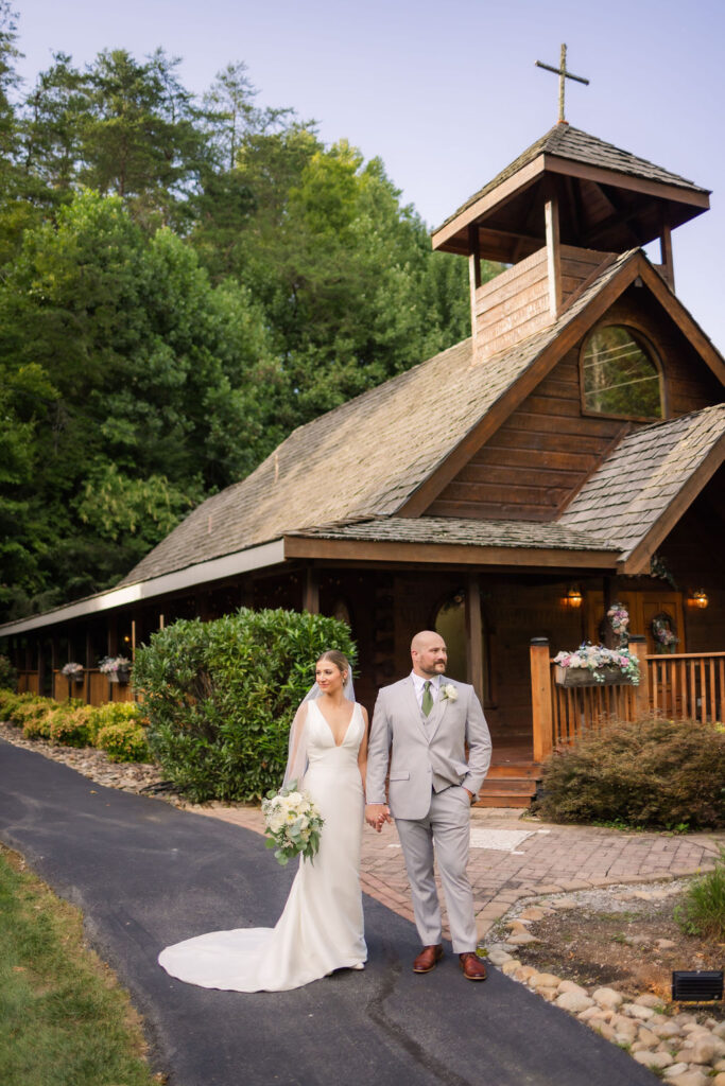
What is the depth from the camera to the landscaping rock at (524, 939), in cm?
584.4
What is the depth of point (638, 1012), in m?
4.723
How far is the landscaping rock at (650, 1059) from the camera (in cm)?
426.6
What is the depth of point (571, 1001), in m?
4.840
